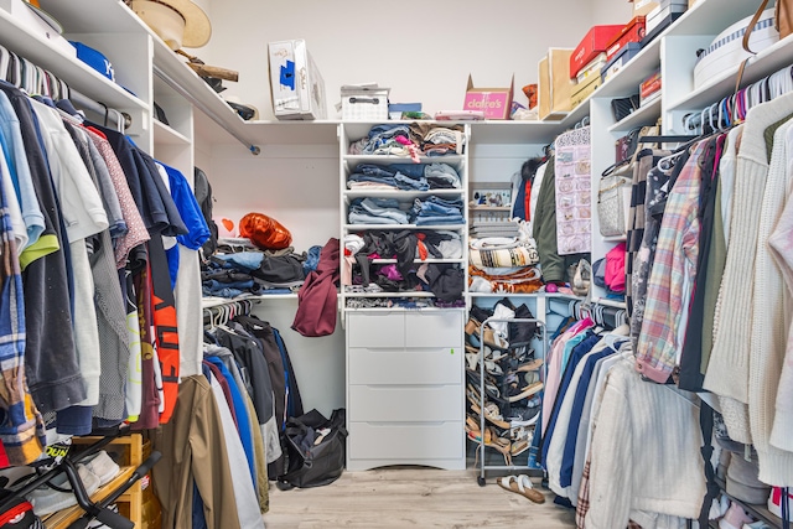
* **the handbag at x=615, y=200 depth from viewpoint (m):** 2.0
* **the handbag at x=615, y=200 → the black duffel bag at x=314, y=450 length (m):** 1.8
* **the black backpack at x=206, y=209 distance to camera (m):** 2.1
